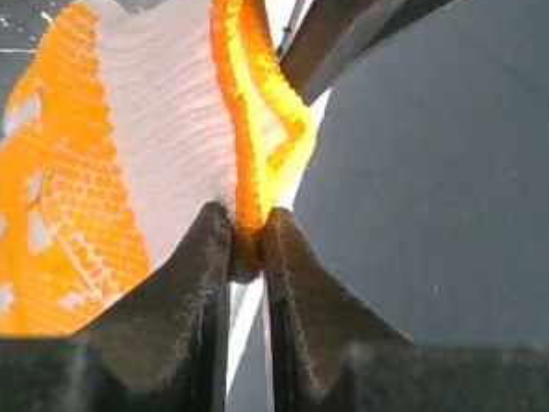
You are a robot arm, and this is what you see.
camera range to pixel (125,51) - 17.3 centimeters
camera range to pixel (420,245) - 53.0 centimeters
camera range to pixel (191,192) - 15.1 centimeters
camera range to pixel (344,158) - 49.2 centimeters
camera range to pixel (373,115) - 50.5 centimeters
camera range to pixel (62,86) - 19.5 centimeters
